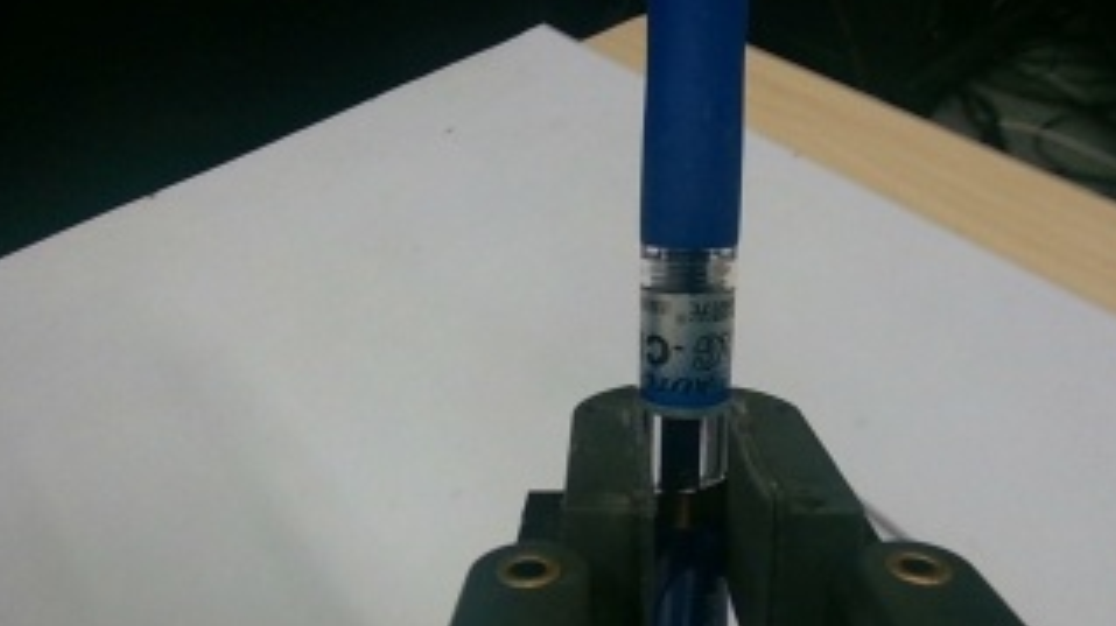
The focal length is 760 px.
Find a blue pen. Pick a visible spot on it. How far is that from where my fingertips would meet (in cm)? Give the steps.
Where the fingertips would meet: pixel (674, 452), depth ≈ 11.2 cm
Blue pen: pixel (690, 162), depth ≈ 8.6 cm
Ahead = object depth − fingertip depth = 8.6 − 11.2 = -2.6 cm
Right of the fingertips ≈ 0.0 cm
Down from the fingertips ≈ -3.4 cm
Total distance = √(ahead² + right² + down²) = √((-2.6)² + 0.0² + (-3.4)²) = 4.3 cm
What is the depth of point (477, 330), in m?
0.298
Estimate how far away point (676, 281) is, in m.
0.090
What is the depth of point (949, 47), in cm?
149.2
